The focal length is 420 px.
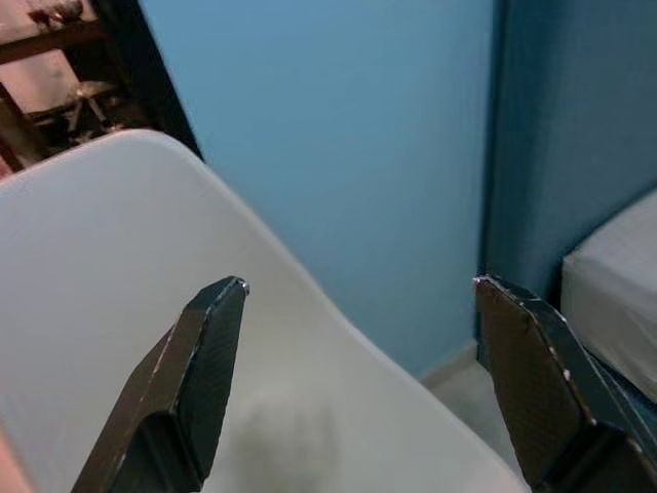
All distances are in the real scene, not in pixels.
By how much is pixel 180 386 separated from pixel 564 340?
0.228 ft

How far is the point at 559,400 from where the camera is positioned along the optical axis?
0.233ft

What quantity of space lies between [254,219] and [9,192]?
205 mm

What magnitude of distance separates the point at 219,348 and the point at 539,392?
64 millimetres

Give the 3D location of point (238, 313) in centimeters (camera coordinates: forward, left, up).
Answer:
(10.4, 2.3, -1.7)

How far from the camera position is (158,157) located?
38.9 centimetres

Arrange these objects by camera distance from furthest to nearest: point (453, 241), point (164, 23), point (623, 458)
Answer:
1. point (453, 241)
2. point (164, 23)
3. point (623, 458)

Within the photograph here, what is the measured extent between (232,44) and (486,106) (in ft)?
1.300

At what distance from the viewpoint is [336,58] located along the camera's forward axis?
1.557 ft

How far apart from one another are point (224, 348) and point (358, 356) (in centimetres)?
40.9

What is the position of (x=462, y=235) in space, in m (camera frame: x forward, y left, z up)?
(0.778, -0.242, 0.017)

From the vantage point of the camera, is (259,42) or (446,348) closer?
(259,42)

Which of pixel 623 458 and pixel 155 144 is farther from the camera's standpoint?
pixel 155 144

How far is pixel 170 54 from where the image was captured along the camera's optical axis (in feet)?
1.295

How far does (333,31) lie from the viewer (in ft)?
1.501

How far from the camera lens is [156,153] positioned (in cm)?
38.8

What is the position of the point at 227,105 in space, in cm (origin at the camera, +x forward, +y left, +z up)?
(44.0, 11.0, 14.7)

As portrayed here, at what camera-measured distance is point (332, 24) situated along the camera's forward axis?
45.4 centimetres

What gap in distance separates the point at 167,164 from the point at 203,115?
7.5 cm

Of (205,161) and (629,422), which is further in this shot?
(205,161)

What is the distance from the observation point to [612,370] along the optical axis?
2.338 ft

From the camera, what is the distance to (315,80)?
18.73 inches

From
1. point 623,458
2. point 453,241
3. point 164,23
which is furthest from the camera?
point 453,241
